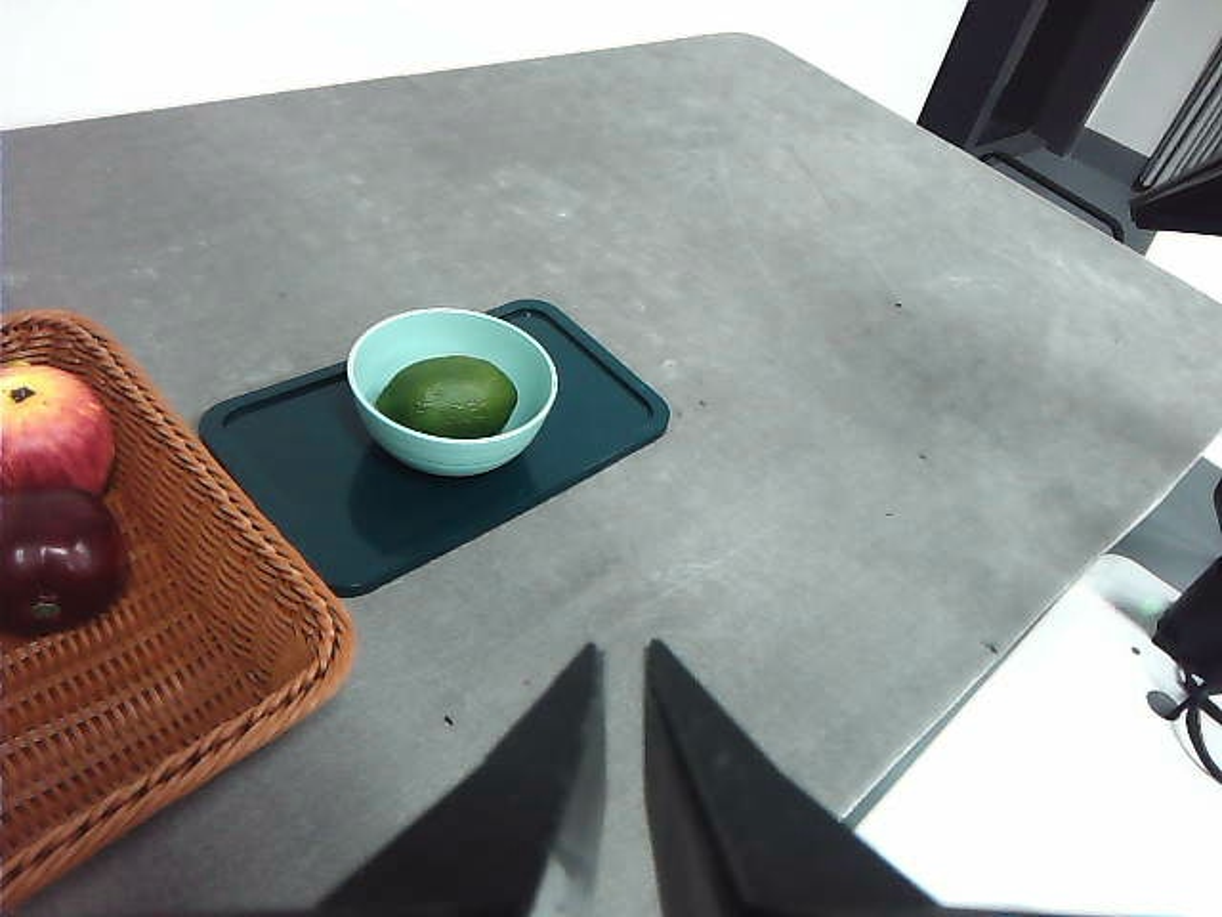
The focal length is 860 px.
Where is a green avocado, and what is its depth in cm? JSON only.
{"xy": [443, 396], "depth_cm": 51.0}
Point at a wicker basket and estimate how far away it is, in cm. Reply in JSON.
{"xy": [222, 644], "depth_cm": 41.5}
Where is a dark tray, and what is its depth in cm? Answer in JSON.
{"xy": [367, 516], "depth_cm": 49.3}
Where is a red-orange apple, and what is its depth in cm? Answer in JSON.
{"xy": [58, 438], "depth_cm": 40.6}
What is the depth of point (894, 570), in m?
0.548
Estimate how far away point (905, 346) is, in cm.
73.0
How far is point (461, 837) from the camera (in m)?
0.076
